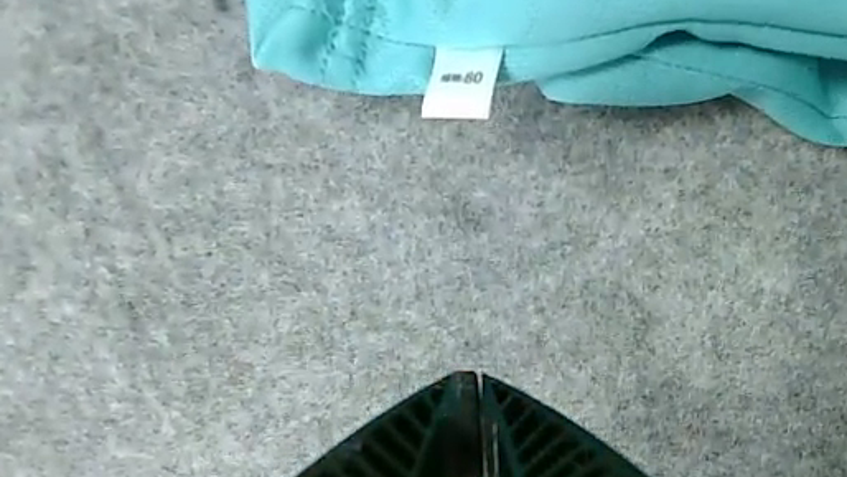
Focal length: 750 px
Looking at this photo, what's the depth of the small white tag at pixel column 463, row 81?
157 mm
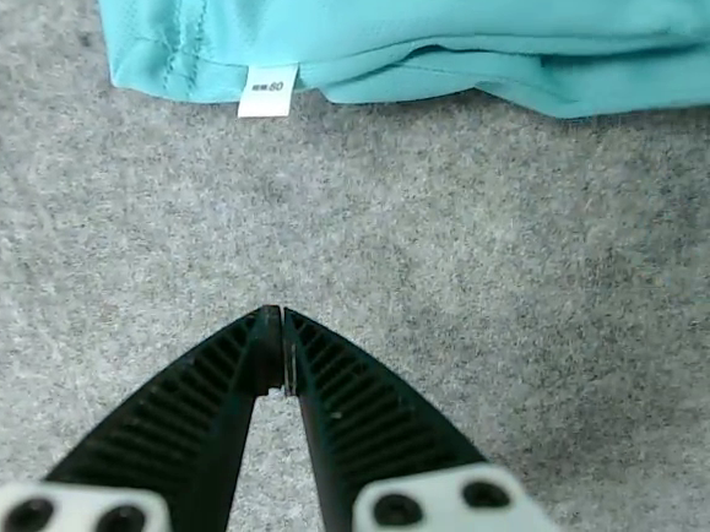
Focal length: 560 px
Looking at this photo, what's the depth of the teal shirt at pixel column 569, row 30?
152 mm
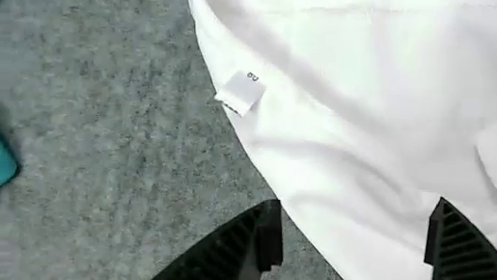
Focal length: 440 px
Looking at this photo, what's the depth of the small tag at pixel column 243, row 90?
186 mm
